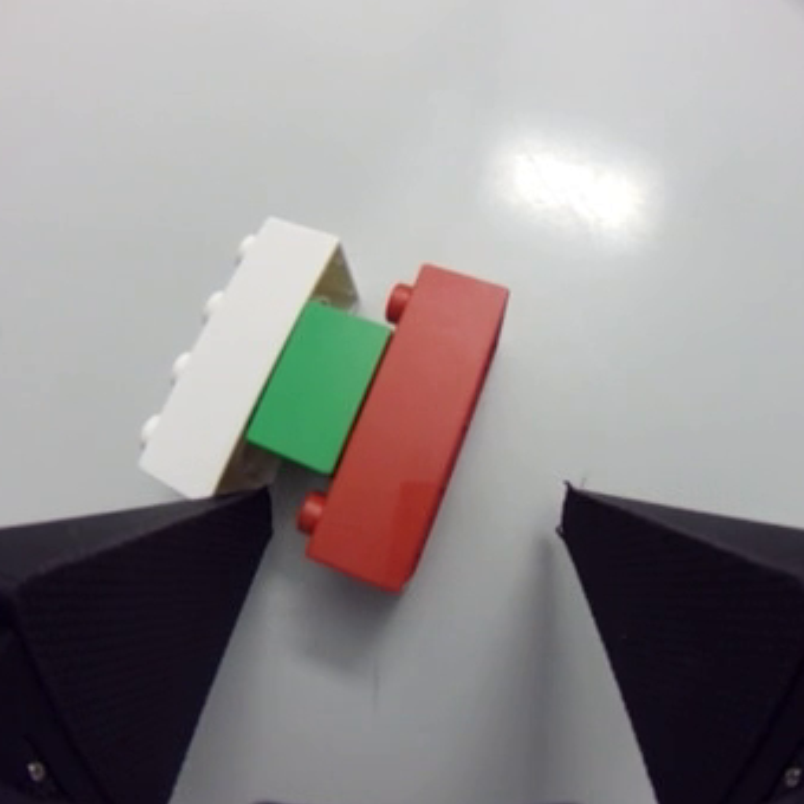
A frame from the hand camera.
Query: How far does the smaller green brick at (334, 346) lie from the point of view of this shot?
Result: 106 millimetres
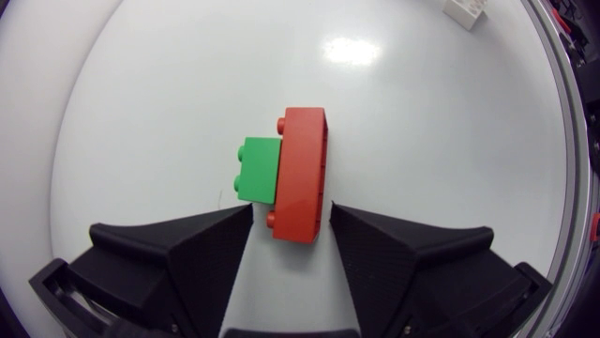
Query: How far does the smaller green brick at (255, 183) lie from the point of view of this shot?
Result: 100 millimetres
